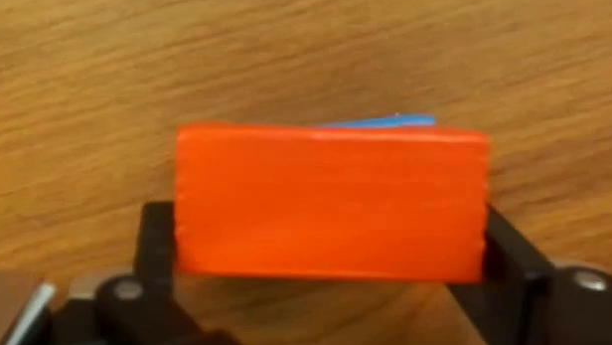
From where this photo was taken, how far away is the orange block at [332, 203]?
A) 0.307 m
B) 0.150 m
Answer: B)
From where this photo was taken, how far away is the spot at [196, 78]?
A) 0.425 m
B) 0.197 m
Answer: B)
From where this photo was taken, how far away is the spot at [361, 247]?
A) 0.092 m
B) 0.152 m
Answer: B)
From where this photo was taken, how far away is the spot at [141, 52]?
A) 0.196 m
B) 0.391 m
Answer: A)
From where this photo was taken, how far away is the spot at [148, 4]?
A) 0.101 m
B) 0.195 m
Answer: B)
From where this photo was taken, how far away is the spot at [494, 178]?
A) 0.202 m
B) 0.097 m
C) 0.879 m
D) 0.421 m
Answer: A)
